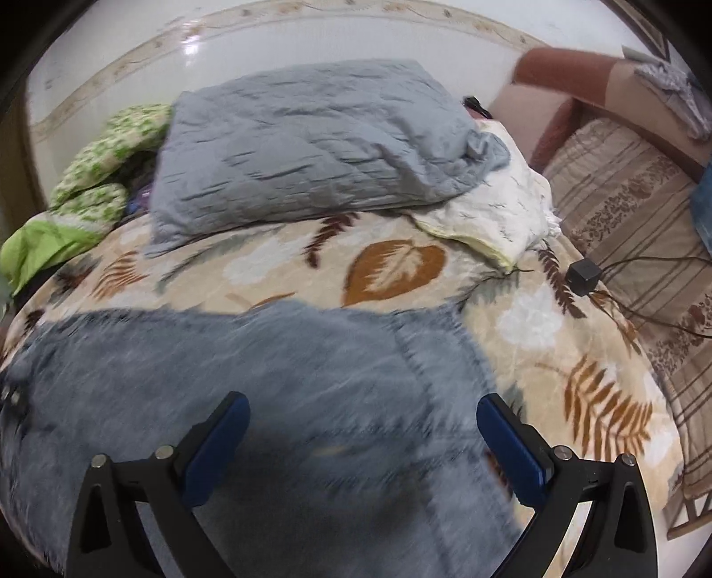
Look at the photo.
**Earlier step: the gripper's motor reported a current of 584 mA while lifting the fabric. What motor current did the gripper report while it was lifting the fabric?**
584 mA

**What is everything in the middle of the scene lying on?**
It is lying on a cream blanket or bedspread with a brown leaf print.

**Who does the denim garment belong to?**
I can't tell from the photo who owns it.

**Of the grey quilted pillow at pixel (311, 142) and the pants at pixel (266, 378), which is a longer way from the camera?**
the grey quilted pillow

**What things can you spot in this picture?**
Denim garment, grey pillow, leaf-print blanket, green and white cloths, black cube, cables, sofa

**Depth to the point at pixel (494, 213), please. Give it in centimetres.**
35.7 centimetres

